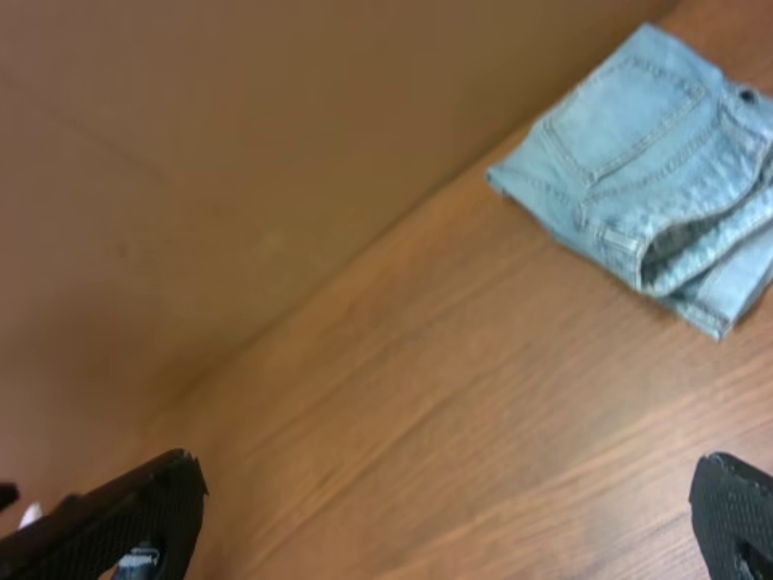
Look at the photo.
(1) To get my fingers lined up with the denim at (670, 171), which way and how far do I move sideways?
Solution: 7.7 in right, more or less.
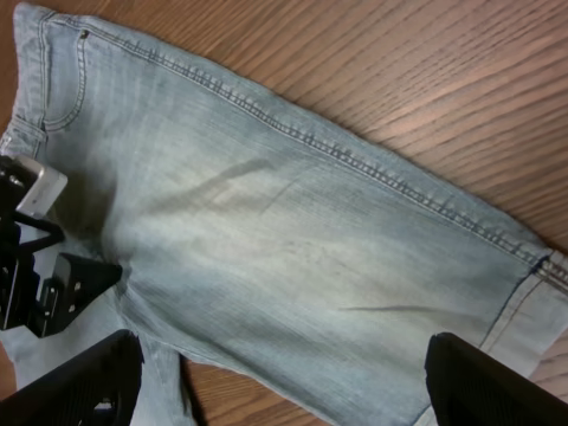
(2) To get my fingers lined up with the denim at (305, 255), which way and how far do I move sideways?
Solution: 0.7 in right, more or less.
